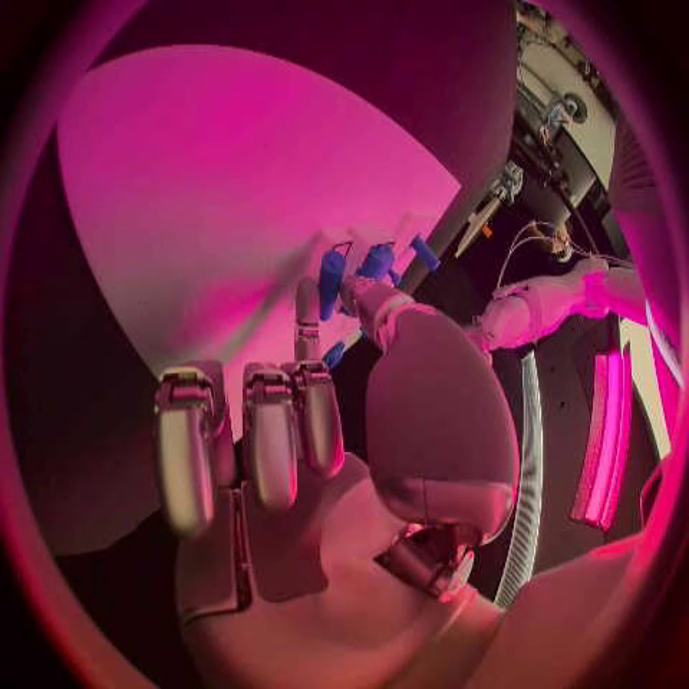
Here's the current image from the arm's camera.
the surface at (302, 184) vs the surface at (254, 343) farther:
surface at (254, 343)
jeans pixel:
no jeans in this image
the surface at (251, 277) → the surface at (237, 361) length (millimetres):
71
